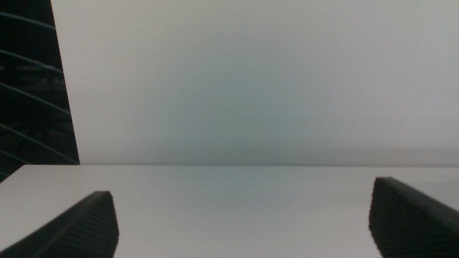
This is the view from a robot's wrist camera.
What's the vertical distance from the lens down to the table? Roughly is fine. 285 millimeters
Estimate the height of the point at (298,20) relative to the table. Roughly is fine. 261 millimeters
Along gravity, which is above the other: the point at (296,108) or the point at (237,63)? The point at (237,63)
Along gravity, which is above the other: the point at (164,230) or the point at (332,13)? The point at (332,13)
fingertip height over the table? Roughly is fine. 214 millimeters
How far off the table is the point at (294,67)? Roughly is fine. 180 millimeters
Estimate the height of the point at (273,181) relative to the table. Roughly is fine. 0 millimeters
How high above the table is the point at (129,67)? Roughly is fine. 176 millimeters
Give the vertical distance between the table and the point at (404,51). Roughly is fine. 212 millimeters
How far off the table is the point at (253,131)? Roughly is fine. 51 millimeters
